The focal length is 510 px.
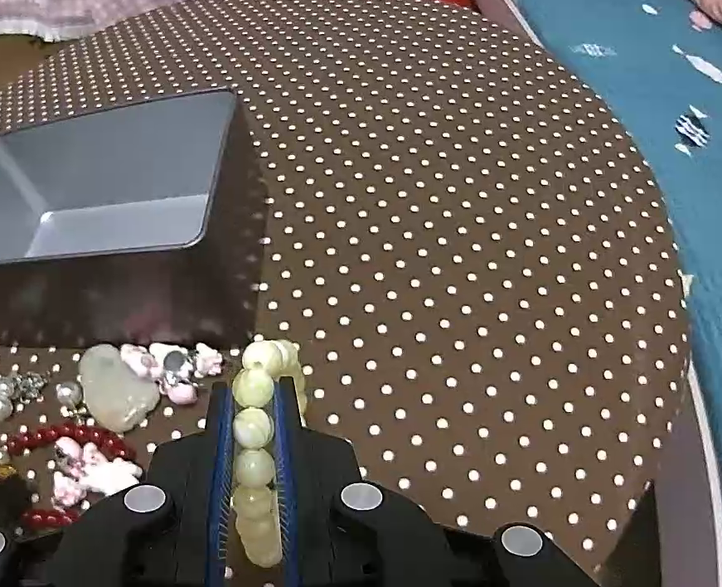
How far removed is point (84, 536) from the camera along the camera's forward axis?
0.062 metres

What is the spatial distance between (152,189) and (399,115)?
5.95 inches

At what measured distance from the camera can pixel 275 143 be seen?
11.41 inches

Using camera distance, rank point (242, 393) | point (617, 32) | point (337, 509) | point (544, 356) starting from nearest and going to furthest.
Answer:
1. point (337, 509)
2. point (242, 393)
3. point (544, 356)
4. point (617, 32)

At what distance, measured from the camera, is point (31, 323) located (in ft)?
0.648

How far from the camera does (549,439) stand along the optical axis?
18.4 centimetres

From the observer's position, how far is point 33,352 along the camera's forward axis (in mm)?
216

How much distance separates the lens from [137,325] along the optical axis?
19.5 cm

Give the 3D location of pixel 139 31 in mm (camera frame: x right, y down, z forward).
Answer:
(-198, -249, 405)

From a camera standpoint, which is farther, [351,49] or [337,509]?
[351,49]

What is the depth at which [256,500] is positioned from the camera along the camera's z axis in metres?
0.115

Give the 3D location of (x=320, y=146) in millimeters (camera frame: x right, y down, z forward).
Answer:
(-22, -84, 285)

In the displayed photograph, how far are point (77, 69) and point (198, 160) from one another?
256 mm

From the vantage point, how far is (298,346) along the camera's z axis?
214 millimetres

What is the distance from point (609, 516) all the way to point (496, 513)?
4.6 cm

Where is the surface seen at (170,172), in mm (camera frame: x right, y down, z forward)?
(-98, -64, 248)

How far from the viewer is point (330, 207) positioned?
258mm

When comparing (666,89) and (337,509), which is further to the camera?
(666,89)

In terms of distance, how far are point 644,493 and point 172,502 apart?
0.580ft

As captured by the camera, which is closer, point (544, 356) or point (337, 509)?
point (337, 509)

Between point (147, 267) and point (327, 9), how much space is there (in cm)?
32.5

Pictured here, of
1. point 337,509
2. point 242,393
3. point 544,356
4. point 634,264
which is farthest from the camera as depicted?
point 634,264

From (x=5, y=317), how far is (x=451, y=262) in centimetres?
20.8
